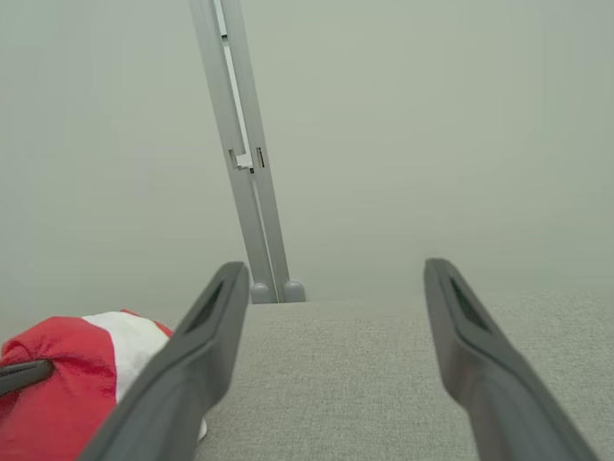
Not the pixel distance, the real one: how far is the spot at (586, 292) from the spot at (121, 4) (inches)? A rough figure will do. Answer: 31in
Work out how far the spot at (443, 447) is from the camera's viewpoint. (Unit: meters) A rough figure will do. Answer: 0.29m
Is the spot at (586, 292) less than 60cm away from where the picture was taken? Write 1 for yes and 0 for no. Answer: 1
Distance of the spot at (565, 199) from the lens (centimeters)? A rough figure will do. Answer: 73cm
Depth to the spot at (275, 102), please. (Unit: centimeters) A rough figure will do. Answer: 75cm
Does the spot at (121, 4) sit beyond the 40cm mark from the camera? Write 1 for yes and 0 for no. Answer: 1
